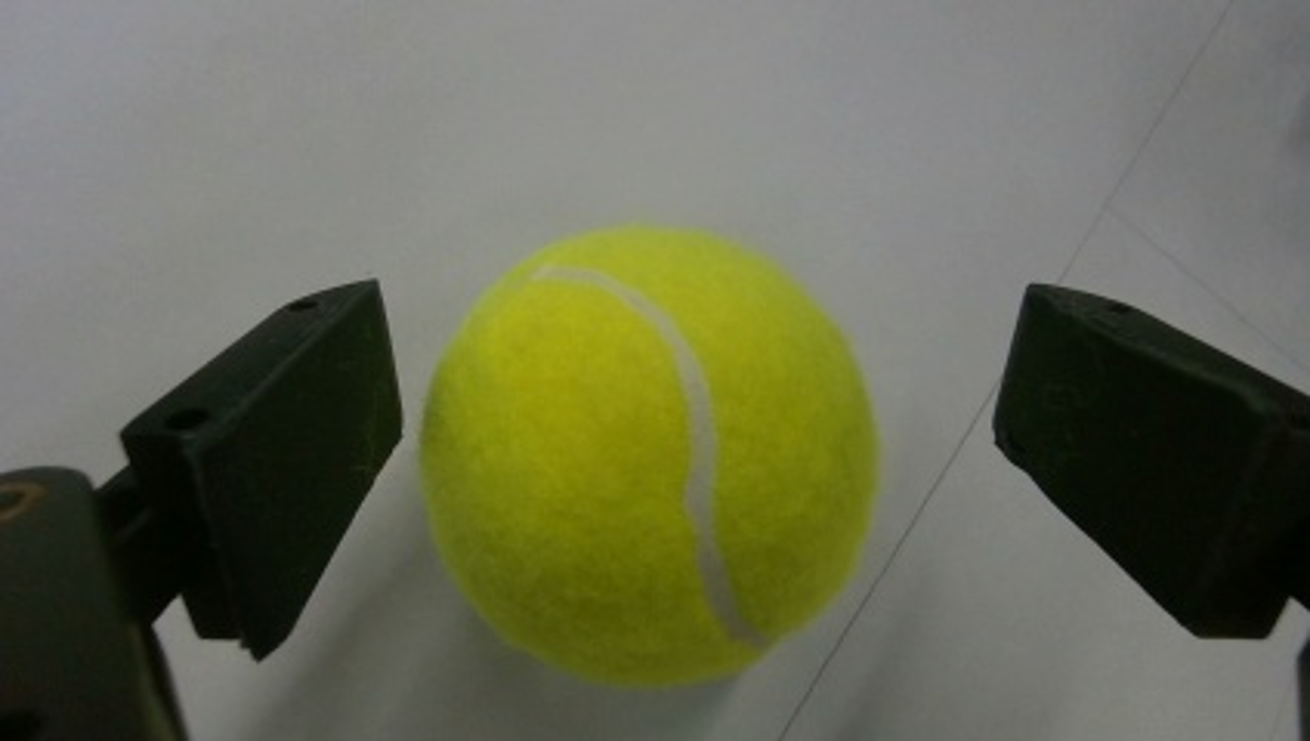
The estimated width of the tennis ball is 6 centimeters.
The camera sees the tennis ball at a depth of 7 centimeters.
